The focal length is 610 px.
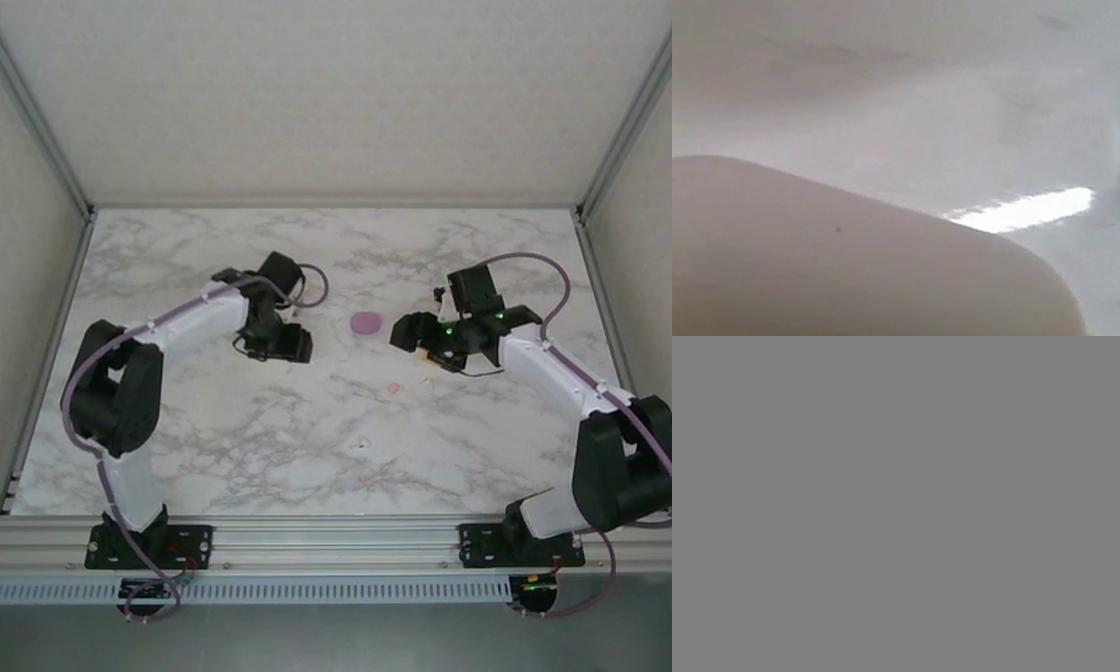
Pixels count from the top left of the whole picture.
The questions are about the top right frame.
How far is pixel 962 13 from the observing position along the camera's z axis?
0.129 meters

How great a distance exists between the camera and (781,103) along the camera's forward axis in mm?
125

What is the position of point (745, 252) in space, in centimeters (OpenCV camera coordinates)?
(-1.6, 0.9, 6.4)

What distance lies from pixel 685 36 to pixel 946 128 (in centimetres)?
5.9

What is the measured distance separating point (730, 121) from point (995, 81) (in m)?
0.058

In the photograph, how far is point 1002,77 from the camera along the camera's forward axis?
0.137 meters

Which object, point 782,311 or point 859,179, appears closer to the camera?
point 782,311

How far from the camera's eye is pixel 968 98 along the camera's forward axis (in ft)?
0.448

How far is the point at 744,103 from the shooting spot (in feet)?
0.402

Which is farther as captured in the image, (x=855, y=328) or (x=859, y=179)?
(x=859, y=179)

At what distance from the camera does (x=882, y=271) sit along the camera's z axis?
68 mm

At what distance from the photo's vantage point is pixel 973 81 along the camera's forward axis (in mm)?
135

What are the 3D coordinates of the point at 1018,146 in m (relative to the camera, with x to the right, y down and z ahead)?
(0.028, -0.005, 0.144)

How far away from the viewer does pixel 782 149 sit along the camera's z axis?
5.06 inches

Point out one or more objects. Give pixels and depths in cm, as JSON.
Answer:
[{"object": "white pebble-shaped charging case", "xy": [825, 322], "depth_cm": 6.4}]

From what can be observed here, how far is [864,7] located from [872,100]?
0.020 metres

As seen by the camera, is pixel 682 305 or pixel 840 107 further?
pixel 840 107
